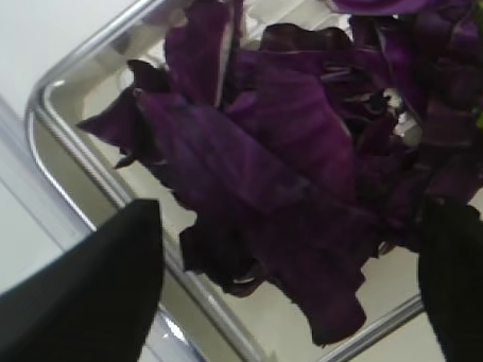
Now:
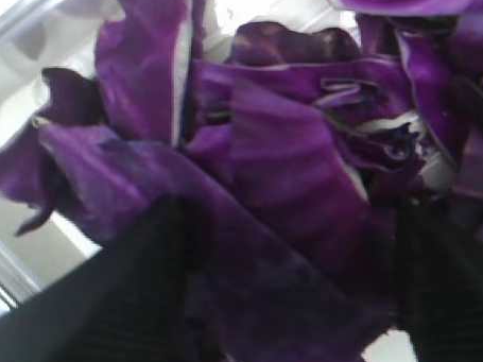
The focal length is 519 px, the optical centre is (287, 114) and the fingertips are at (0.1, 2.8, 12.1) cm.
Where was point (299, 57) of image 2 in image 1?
[308, 47]
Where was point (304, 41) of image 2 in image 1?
[312, 37]
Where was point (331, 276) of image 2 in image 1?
[328, 191]
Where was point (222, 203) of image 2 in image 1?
[249, 146]
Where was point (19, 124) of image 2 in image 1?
[115, 96]
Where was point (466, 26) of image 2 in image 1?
[423, 20]
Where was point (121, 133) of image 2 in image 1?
[187, 98]
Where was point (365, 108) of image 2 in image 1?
[356, 85]
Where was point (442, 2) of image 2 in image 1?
[406, 5]
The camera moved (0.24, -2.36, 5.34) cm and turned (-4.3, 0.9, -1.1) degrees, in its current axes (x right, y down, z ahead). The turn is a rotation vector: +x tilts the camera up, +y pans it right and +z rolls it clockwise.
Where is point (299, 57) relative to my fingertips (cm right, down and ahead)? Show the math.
Match in image 1: (308, 47)
Lens distortion: small
With the camera's turn undone = (308, 47) rotated by (4.3, -0.9, 1.1) degrees = (302, 7)
Parallax in y = 7 - 57 = -50 px
Pixels from centre = 7 - 114 = -107 px
Depth = (focal length · move down - pixels from centre · move ahead) / parallax = (519 · (-2.36) - (-107) · 5.34) / (-50) = (-1224.84 - (-571.38)) / (-50) = -653.46 / (-50) = 13.1 cm
Right of the camera = (x - centre x) · depth / focal length = (299 - 287) · 13.1 / 519 = 0.3 cm
Down from the camera = (y - centre y) · depth / focal length = (57 - 114) · 13.1 / 519 = -1.4 cm
From the fingertips = (right, down, depth) - fingertips = (0.3, -1.4, 13.1) - (0.1, 2.8, 12.1) = (0.2, -4.2, 1.0) cm
If I closed now, would that point be between the fingertips? no
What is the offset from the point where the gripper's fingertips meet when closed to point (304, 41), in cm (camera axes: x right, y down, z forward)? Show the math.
Match in image 1: (312, 37)
Lens distortion: small
With the camera's turn undone = (312, 37) rotated by (4.3, -0.9, 1.1) degrees = (306, -3)
Parallax in y = -3 - 41 = -44 px
Pixels from centre = -3 - 114 = -117 px
Depth = (focal length · move down - pixels from centre · move ahead) / parallax = (519 · (-2.36) - (-117) · 5.34) / (-44) = (-1224.84 - (-624.78)) / (-44) = -600.06 / (-44) = 13.6 cm
Right of the camera = (x - centre x) · depth / focal length = (304 - 287) · 13.6 / 519 = 0.4 cm
Down from the camera = (y - centre y) · depth / focal length = (41 - 114) · 13.6 / 519 = -1.9 cm
From the fingertips = (right, down, depth) - fingertips = (0.4, -1.9, 13.6) - (0.1, 2.8, 12.1) = (0.3, -4.7, 1.5) cm
If I closed now, would that point be between the fingertips? no
